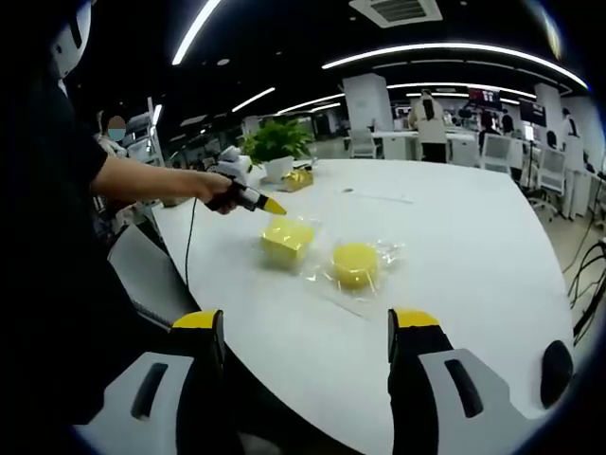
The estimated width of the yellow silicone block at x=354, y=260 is 6.9 cm.
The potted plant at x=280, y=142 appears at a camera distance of 89.8 cm.
